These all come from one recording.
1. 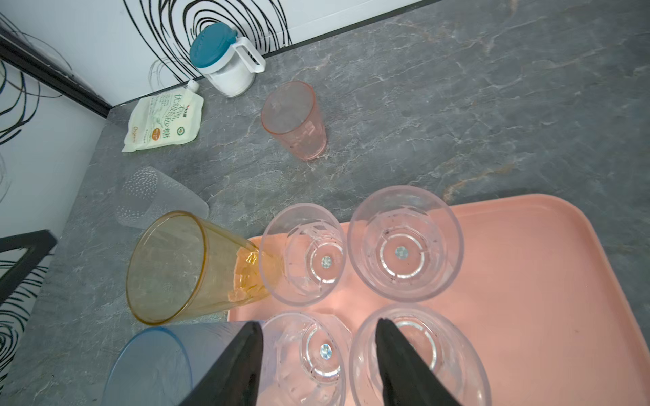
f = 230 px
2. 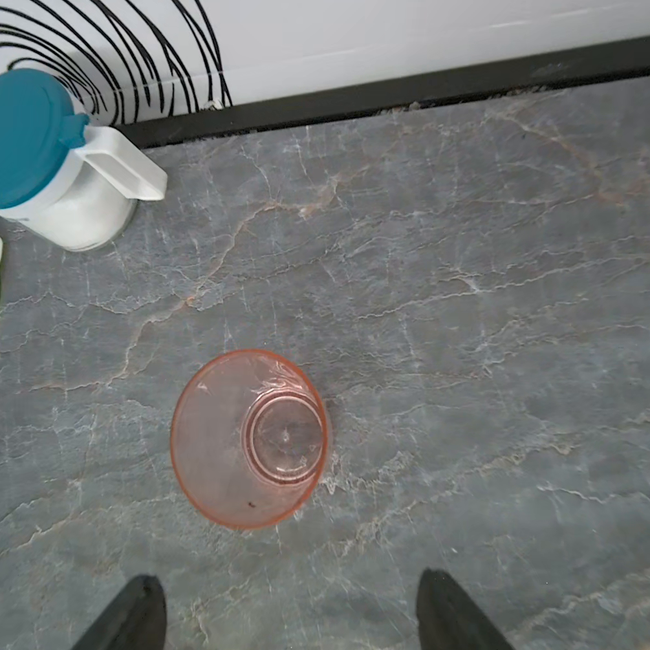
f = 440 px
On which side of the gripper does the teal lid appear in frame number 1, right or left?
Left
